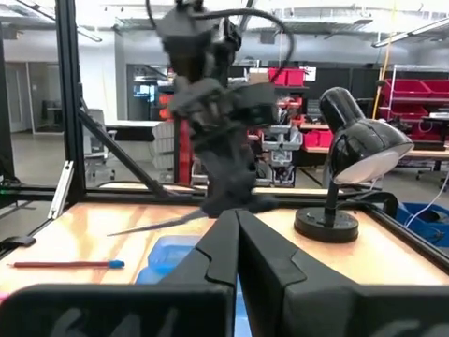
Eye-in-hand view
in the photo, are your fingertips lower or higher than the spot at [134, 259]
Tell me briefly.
In the photo, the fingertips appear higher than the spot at [134, 259].
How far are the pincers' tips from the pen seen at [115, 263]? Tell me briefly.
Right now, the pen seen at [115, 263] is 41.2 centimetres from the gripper tips.
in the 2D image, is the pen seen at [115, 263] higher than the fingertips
No.
